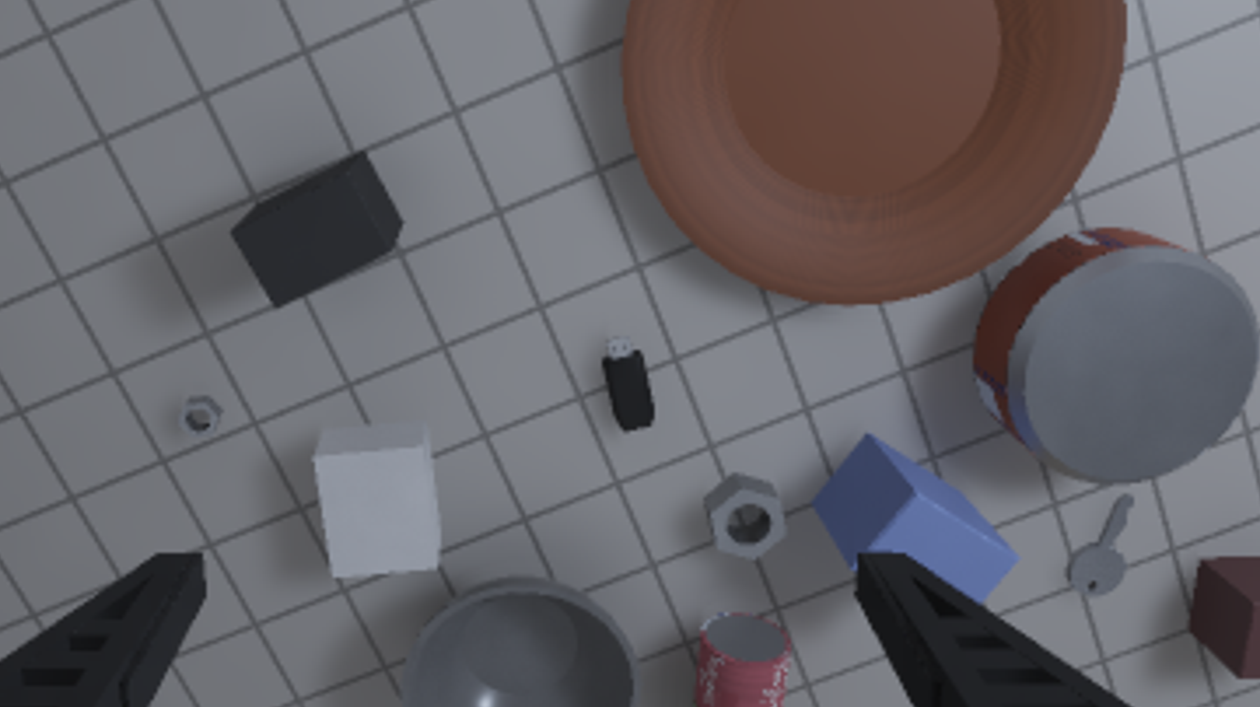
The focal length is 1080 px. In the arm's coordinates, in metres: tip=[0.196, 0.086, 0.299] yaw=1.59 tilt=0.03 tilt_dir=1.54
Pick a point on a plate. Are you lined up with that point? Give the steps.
Plate: at (873, 47)
Where the gripper would land: (509, 195)
Gap right in the image: about 0.120 m
Gap up in the image: about 0.051 m
Image right, in the arm's axes = (cos(yaw), sin(yaw)) = (cos(1.59), sin(1.59)) = (-0.019, 1.000)
Image up, in the arm's axes = (-sin(yaw), cos(yaw)) = (-1.000, -0.019)
Move = gap right * image right + gap up * image up = 0.120 * (-0.019, 1.000) + 0.051 * (-1.000, -0.019) = (-0.053, 0.119) m
New position = tip + move = (0.196, 0.086) + (-0.053, 0.119) = (0.143, 0.205) m
Length of the move = sqrt((-0.053)^2 + 0.119^2) = 0.130 m
Lined up (within 0.02 m)? 0.130 >= 0.02, so no
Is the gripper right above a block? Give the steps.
Block: at (320, 229)
Where the gripper would land: (509, 195)
Gap right in the image: about -0.058 m
Gap up in the image: about -0.001 m
Image right, in the arm's axes = (cos(yaw), sin(yaw)) = (cos(1.59), sin(1.59)) = (-0.019, 1.000)
Image up, in the arm's axes = (-sin(yaw), cos(yaw)) = (-1.000, -0.019)
Move = gap right * image right + gap up * image up = -0.058 * (-0.019, 1.000) + (-0.001) * (-1.000, -0.019) = (0.002, -0.058) m
New position = tip + move = (0.196, 0.086) + (0.002, -0.058) = (0.198, 0.028) m
Length of the move = sqrt(0.002^2 + (-0.058)^2) = 0.058 m
Lined up (within 0.02 m)? 0.058 >= 0.02, so no
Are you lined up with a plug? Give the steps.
Plug: at (628, 386)
Where the gripper would land: (509, 195)
Gap right in the image: about 0.042 m
Gap up in the image: about -0.067 m
Image right, in the arm's axes = (cos(yaw), sin(yaw)) = (cos(1.59), sin(1.59)) = (-0.019, 1.000)
Image up, in the arm's axes = (-sin(yaw), cos(yaw)) = (-1.000, -0.019)
Move = gap right * image right + gap up * image up = 0.042 * (-0.019, 1.000) + (-0.067) * (-1.000, -0.019) = (0.066, 0.043) m
New position = tip + move = (0.196, 0.086) + (0.066, 0.043) = (0.262, 0.129) m
Length of the move = sqrt(0.066^2 + 0.043^2) = 0.079 m
Lined up (within 0.02 m)? 0.079 >= 0.02, so no
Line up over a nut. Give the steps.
Nut: at (201, 428)
Where the gripper would land: (509, 195)
Gap right in the image: about -0.111 m
Gap up in the image: about -0.083 m
Image right, in the arm's axes = (cos(yaw), sin(yaw)) = (cos(1.59), sin(1.59)) = (-0.019, 1.000)
Image up, in the arm's axes = (-sin(yaw), cos(yaw)) = (-1.000, -0.019)
Move = gap right * image right + gap up * image up = -0.111 * (-0.019, 1.000) + (-0.083) * (-1.000, -0.019) = (0.085, -0.109) m
New position = tip + move = (0.196, 0.086) + (0.085, -0.109) = (0.281, -0.023) m
Length of the move = sqrt(0.085^2 + (-0.109)^2) = 0.138 m
Lined up before moving (within 0.02 m)? 0.138 >= 0.02, so no
